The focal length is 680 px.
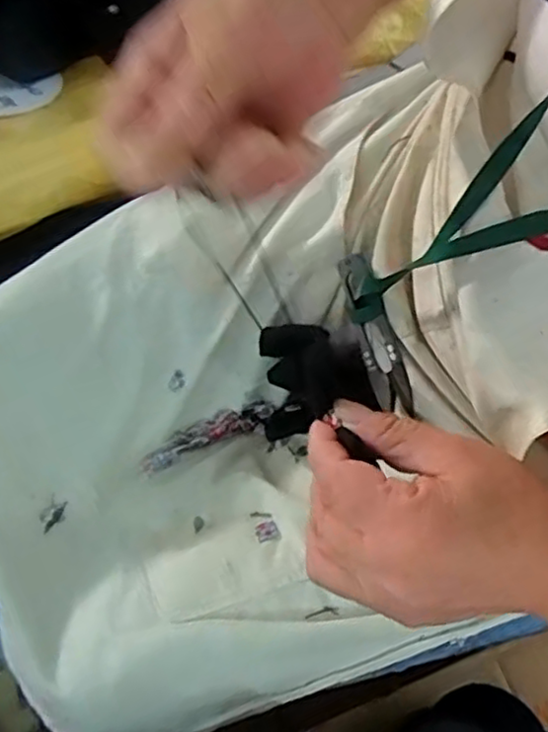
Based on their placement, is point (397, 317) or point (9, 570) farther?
point (9, 570)

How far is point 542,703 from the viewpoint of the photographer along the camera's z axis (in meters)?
0.519

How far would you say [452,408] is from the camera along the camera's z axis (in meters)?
0.393

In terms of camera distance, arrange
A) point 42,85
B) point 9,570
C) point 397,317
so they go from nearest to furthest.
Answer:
1. point 397,317
2. point 9,570
3. point 42,85

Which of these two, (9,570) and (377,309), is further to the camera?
(9,570)

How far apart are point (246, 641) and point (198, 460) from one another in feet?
0.394

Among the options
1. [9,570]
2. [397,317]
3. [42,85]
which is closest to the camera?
[397,317]

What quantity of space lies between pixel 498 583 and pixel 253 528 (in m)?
0.188

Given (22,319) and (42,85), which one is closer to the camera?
(22,319)

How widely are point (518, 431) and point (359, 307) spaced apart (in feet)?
0.413

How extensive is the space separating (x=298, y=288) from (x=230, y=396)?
0.089 meters

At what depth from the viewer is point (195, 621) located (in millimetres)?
411

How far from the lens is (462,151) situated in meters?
0.314

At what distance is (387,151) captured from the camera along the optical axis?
1.364 feet

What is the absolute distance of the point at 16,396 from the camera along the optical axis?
1.466ft

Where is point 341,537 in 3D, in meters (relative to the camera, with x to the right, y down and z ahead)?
(0.028, 0.072, 0.291)

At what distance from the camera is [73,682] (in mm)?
415

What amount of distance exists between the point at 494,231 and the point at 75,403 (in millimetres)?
296

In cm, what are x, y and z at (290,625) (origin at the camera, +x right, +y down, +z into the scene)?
(1.0, 15.0, 40.7)

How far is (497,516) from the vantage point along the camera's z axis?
26.8 centimetres

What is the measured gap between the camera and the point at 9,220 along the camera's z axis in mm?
618

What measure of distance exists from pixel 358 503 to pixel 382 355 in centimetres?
14.9

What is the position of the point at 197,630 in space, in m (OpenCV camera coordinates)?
(-0.044, 0.153, 0.410)
